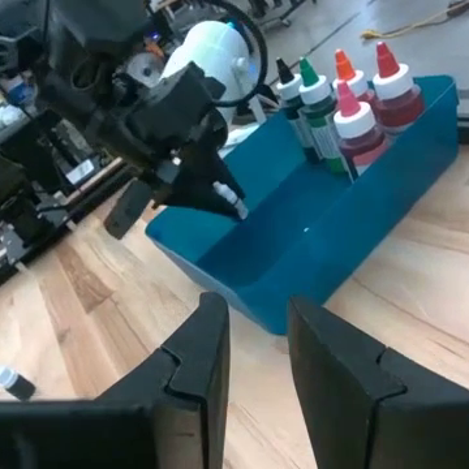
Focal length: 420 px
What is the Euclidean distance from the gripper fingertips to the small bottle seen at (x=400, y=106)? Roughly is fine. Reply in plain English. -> Distance from the fingertips to the small bottle seen at (x=400, y=106): 28 cm.
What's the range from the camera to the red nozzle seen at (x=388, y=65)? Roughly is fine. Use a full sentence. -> Seen from the camera, the red nozzle seen at (x=388, y=65) lies at a depth of 32 cm.
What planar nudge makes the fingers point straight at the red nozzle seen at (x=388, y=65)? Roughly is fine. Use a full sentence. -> Aligning the claw with the red nozzle seen at (x=388, y=65) in the gripper's frame takes 12 cm to the right and 7 cm up.
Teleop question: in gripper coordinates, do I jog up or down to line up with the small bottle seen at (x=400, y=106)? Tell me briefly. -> Move up.
